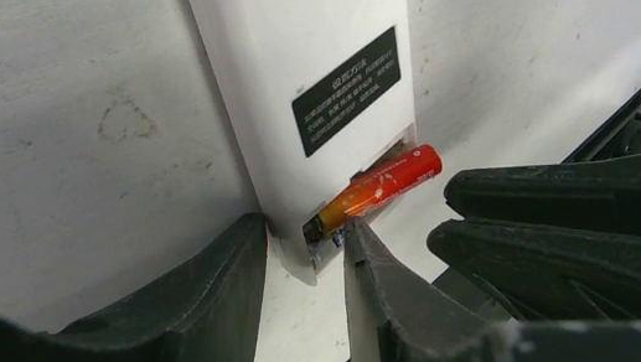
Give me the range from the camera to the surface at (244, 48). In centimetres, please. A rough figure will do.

The surface at (244, 48) sits about 10 centimetres away.

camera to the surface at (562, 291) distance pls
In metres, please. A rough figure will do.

0.14 metres or so.

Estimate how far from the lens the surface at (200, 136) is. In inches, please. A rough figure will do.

5 inches.

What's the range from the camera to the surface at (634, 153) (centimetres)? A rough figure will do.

It's roughly 42 centimetres from the lens.

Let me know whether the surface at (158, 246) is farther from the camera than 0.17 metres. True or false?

False.

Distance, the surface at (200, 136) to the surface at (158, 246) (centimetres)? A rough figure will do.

I get 3 centimetres.

